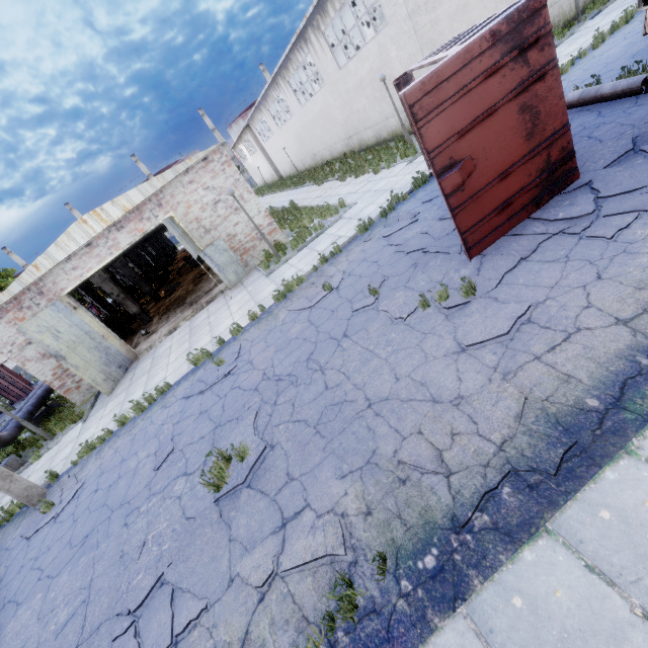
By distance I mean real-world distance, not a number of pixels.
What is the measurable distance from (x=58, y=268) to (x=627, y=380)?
17397mm

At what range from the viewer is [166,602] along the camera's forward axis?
432cm

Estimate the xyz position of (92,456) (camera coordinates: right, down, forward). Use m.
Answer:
(-6.87, 3.93, 9.62)

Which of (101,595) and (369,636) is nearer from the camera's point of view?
(369,636)

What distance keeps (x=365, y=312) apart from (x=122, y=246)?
39.6 feet

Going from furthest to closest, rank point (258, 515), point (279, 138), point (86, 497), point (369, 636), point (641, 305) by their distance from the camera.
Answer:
1. point (279, 138)
2. point (86, 497)
3. point (258, 515)
4. point (641, 305)
5. point (369, 636)

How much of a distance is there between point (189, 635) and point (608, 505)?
4659 millimetres

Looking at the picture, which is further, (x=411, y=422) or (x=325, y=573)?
(x=411, y=422)

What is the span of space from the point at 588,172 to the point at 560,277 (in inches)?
122

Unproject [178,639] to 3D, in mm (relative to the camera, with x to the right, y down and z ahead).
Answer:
(-1744, 3785, 3889)

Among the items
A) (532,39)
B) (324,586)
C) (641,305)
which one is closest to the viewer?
(324,586)

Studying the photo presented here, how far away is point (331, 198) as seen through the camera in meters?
17.9

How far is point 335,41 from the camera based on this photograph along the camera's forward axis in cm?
2756

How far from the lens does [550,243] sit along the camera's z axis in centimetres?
540

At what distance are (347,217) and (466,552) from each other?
12.1 metres

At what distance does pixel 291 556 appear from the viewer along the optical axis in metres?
3.85

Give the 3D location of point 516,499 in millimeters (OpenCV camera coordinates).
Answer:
(1815, 1653, 3049)

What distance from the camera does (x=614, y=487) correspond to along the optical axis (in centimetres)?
273

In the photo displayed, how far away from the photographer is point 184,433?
752 centimetres

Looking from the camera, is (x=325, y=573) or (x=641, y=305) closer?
(x=325, y=573)

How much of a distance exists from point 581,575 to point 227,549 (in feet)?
13.2

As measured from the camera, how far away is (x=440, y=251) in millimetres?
7000

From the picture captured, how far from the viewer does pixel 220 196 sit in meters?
14.6
